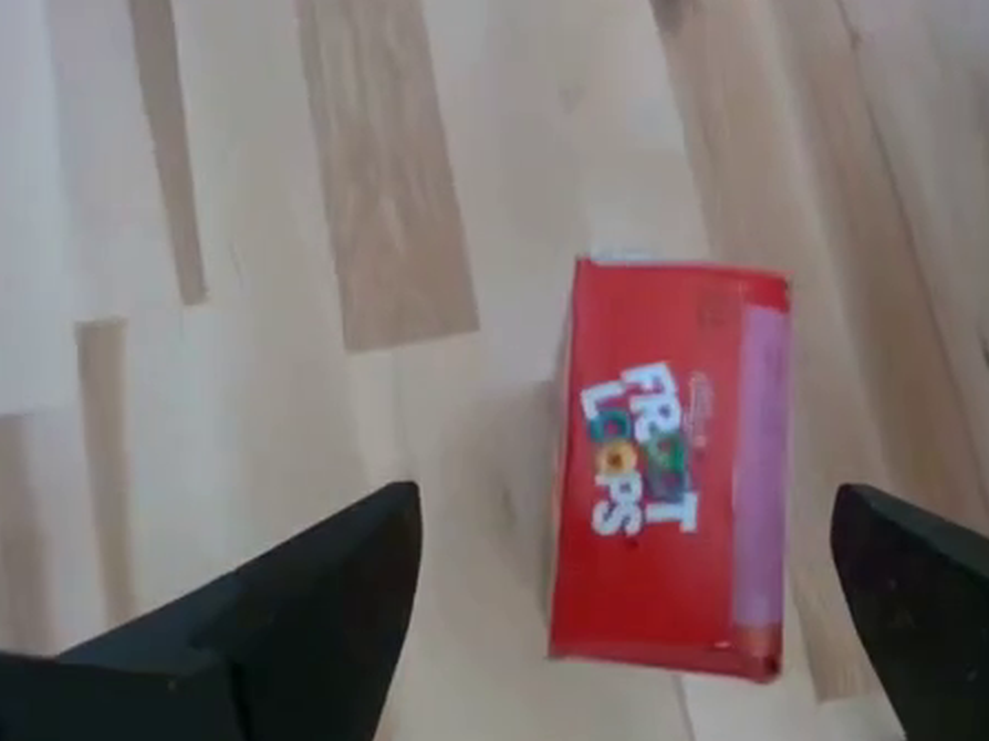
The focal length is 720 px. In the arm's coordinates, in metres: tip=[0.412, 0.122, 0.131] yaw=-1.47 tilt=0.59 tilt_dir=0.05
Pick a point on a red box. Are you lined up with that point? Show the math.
Red box: pixel (671, 481)
Spot straight below the gripper: (627, 517)
Offset right in the image ≈ 0.008 m
Offset up in the image ≈ 0.006 m
Image right, in the arm's axes = (cos(yaw), sin(yaw)) = (cos(-1.47), sin(-1.47)) = (0.101, -0.995)
Image up, in the arm's axes = (-sin(yaw), cos(yaw)) = (0.995, 0.101)
Move = offset right × image right + offset up × image up = 0.008 × (0.101, -0.995) + 0.006 × (0.995, 0.101) = (0.007, -0.007) m
Goal = tip + move = (0.412, 0.122) + (0.007, -0.007) = (0.419, 0.115) m
Distance to move = √(0.007² + (-0.007)²) = 0.010 m
Lined up (within 0.02 m)? 0.010 < 0.02, so yes
